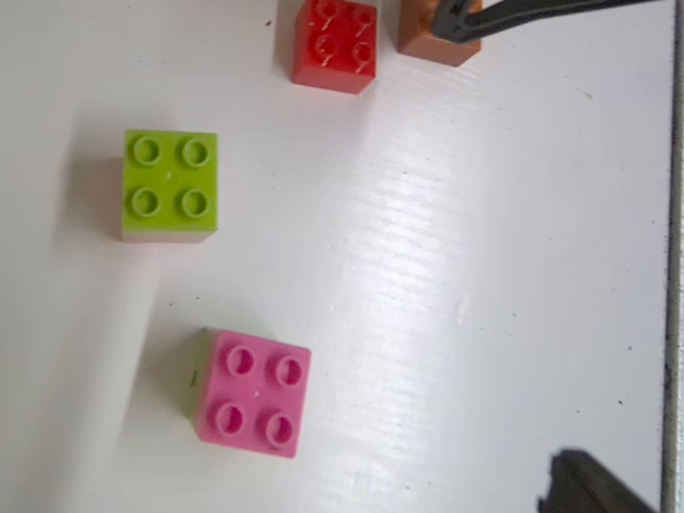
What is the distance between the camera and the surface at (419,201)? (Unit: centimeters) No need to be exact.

26 cm.

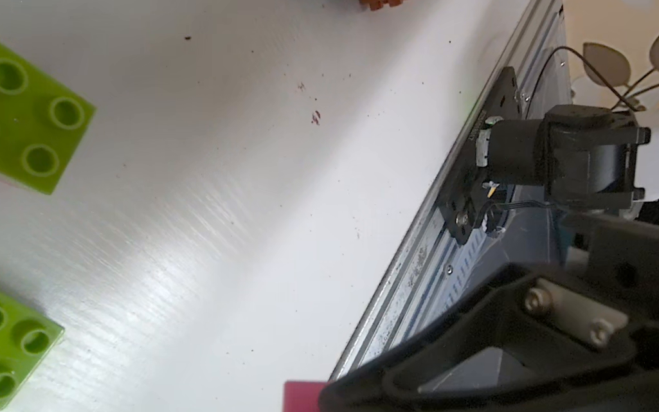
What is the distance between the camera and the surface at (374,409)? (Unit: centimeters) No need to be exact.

9 cm.

